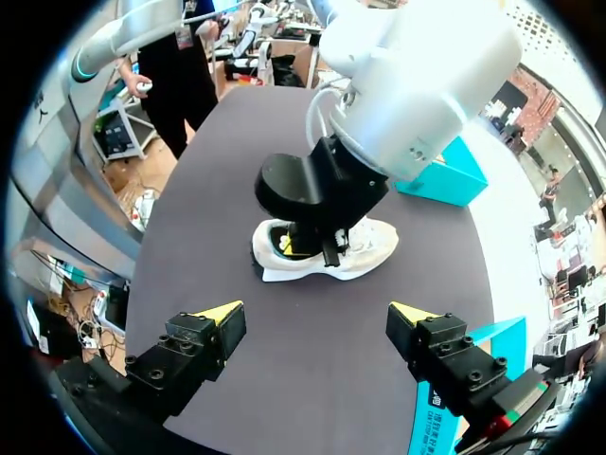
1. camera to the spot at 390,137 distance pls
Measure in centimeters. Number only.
11.7
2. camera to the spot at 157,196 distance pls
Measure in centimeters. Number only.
120.5
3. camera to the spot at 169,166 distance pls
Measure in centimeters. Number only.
134.3
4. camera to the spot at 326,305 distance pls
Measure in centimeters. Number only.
35.9
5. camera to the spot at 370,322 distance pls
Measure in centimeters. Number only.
35.6
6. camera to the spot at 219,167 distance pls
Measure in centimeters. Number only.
46.6
